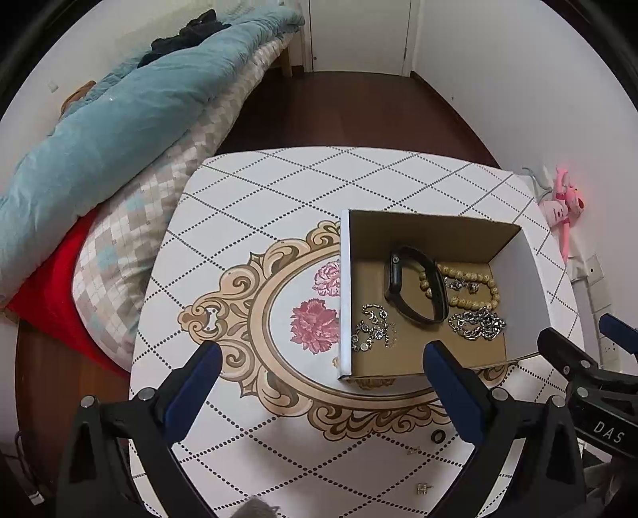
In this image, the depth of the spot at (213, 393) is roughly 17.9 centimetres.
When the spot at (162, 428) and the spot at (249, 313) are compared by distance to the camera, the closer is the spot at (162, 428).
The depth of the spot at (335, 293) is 22.0 centimetres.
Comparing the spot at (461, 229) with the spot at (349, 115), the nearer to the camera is the spot at (461, 229).
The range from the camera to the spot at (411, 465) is 14.6 centimetres.
